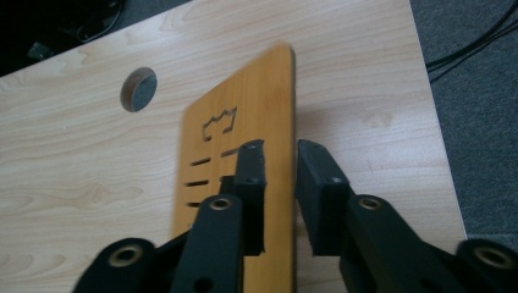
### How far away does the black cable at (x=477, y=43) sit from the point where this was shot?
About 757 millimeters

